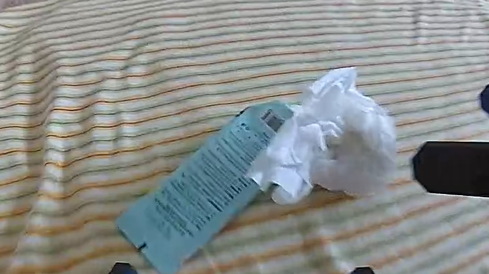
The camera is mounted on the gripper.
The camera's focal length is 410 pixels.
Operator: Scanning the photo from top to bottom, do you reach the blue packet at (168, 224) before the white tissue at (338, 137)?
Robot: no
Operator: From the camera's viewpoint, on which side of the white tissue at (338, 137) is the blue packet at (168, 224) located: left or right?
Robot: left
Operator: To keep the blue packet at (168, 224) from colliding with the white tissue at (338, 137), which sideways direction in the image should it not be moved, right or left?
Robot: right
